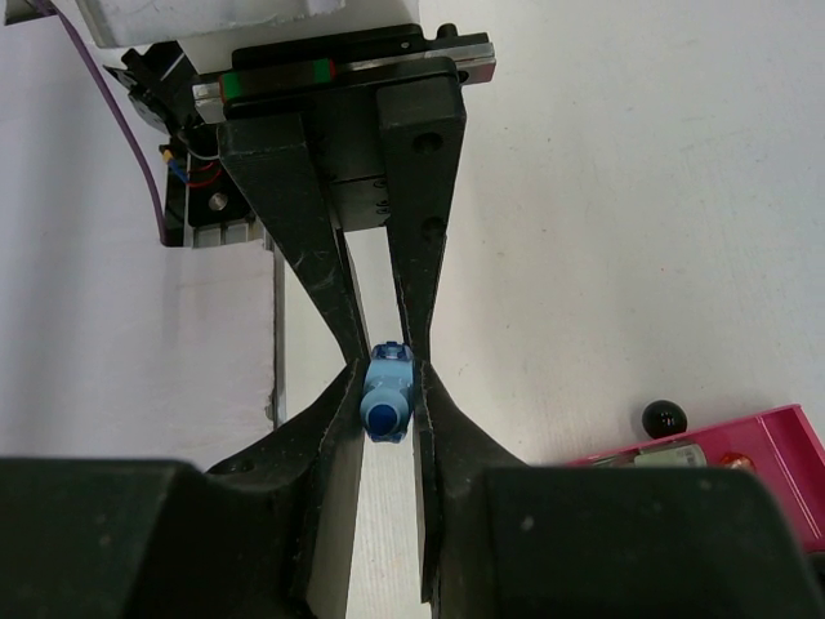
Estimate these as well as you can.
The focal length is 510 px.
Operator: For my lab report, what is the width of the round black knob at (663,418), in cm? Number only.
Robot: 3
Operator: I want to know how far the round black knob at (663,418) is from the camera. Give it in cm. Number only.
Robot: 36
